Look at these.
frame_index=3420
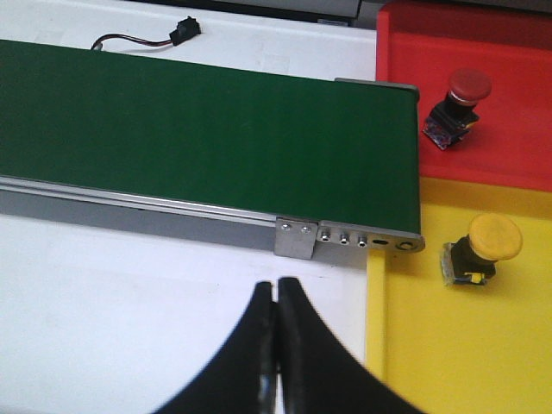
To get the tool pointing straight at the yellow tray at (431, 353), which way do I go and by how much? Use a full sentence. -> The lateral and vertical move bringing the gripper in line with the yellow tray at (431, 353) is 122 mm right and 162 mm down.
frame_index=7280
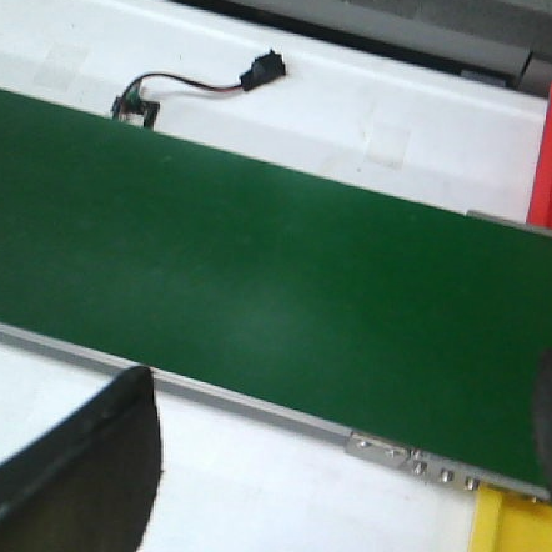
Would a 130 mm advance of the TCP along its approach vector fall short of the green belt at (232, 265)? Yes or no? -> yes
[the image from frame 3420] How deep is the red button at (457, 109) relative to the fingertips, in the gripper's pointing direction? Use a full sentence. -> The approach-axis offset between the TCP and the red button at (457, 109) is 302 mm.
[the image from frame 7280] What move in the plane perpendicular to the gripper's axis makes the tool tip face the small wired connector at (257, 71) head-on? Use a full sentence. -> Depth aside, aligning with the small wired connector at (257, 71) needs a move of 69 mm left and 23 mm up.
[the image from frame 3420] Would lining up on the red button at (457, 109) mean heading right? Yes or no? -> yes
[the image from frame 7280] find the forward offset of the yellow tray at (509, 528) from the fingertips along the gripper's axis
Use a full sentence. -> The axial distance from the jaws to the yellow tray at (509, 528) is 184 mm.
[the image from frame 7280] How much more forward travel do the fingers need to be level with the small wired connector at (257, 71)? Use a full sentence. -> The forward distance from the fingertips along the gripper's pointing direction to the small wired connector at (257, 71) is 422 mm.
